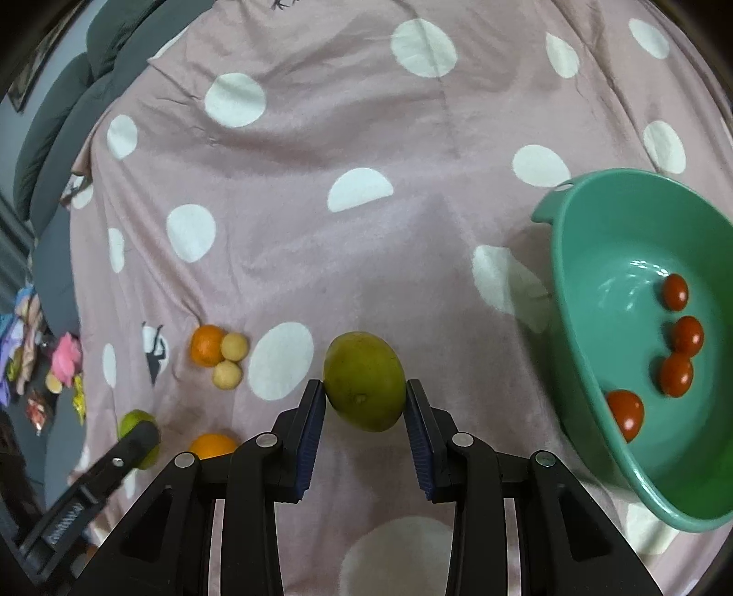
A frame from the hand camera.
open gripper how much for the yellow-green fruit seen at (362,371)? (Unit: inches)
1.3

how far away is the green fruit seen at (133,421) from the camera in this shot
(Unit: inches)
4.9

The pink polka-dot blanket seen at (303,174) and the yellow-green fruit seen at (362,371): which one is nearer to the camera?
yellow-green fruit

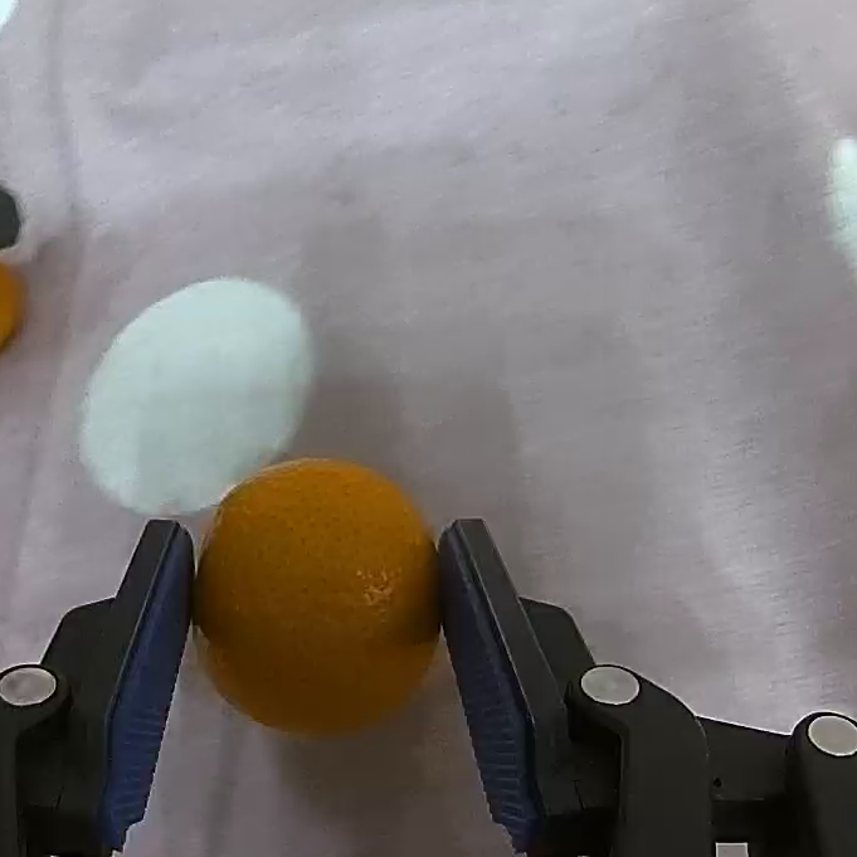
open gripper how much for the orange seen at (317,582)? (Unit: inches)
1.4

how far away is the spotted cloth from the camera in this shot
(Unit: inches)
7.0

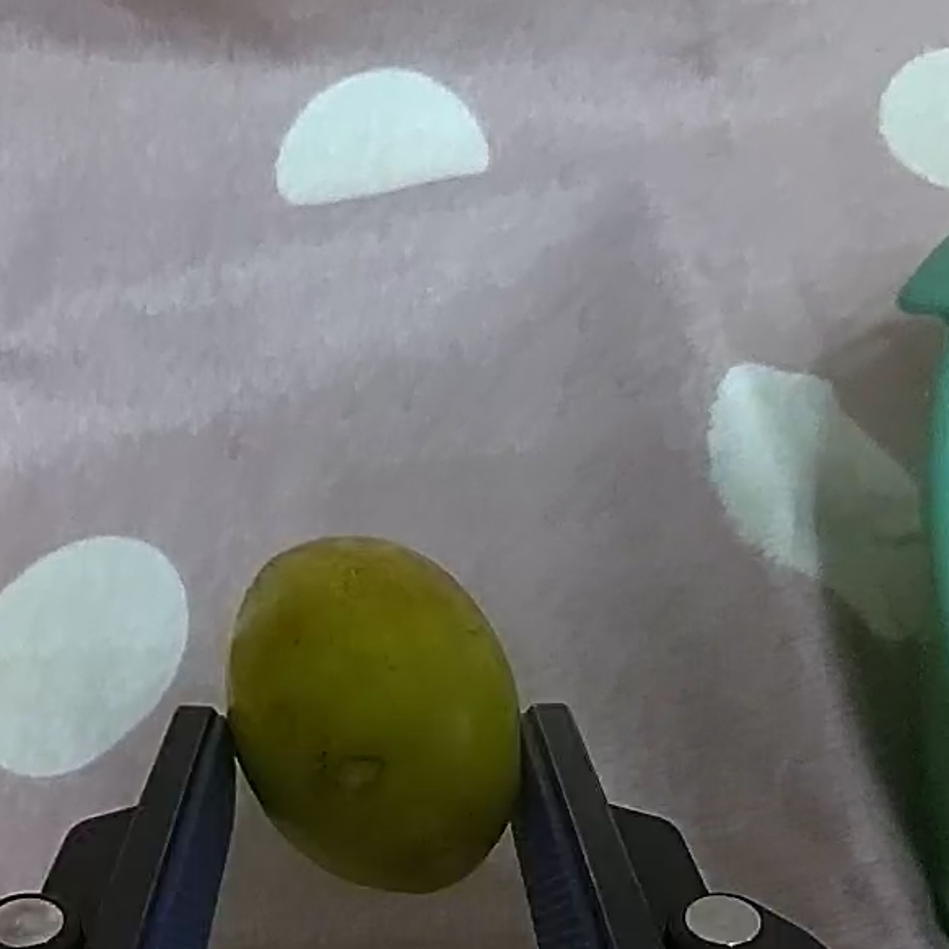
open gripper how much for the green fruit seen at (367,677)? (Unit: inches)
1.3

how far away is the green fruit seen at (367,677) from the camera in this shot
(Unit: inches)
4.1

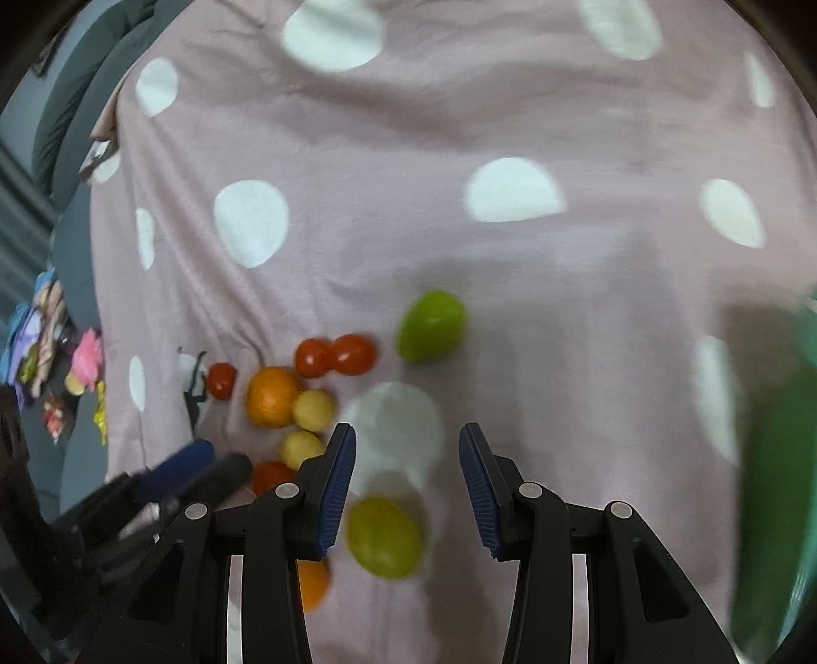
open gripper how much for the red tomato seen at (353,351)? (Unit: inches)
1.1

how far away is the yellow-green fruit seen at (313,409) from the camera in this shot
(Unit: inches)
7.1

